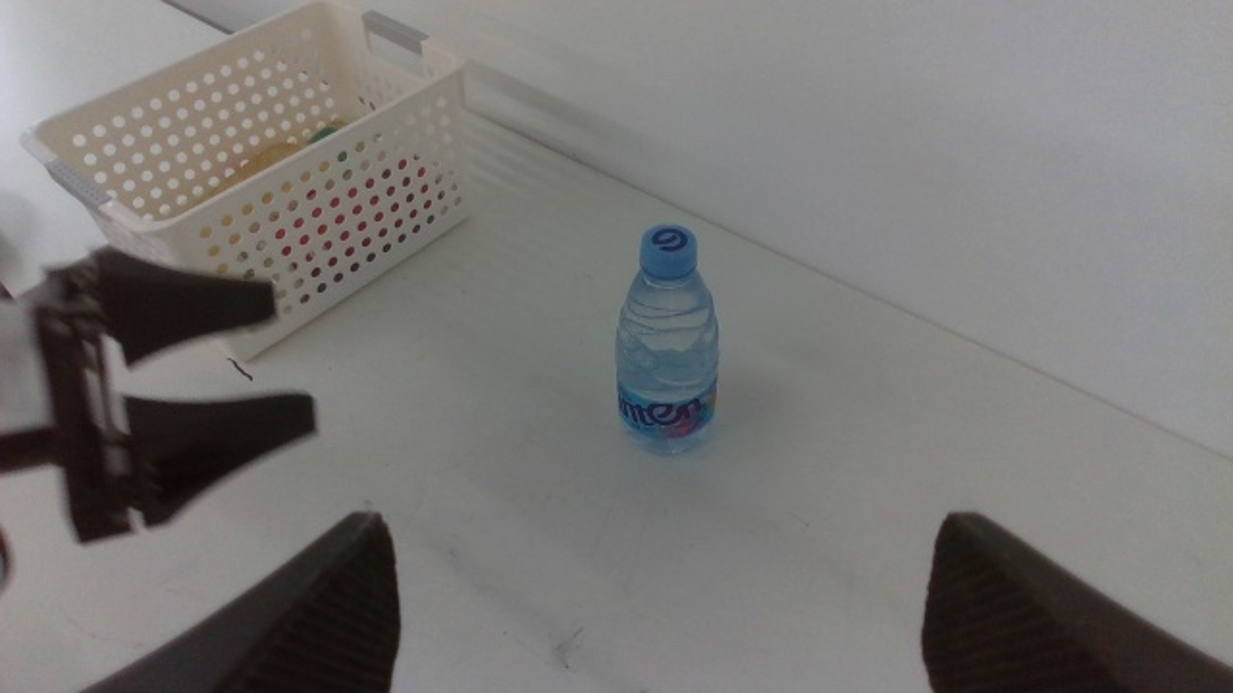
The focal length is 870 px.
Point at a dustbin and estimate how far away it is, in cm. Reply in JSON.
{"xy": [401, 120], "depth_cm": 62.3}
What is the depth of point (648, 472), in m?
0.572
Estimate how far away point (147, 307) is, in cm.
37.8
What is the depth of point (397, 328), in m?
0.666
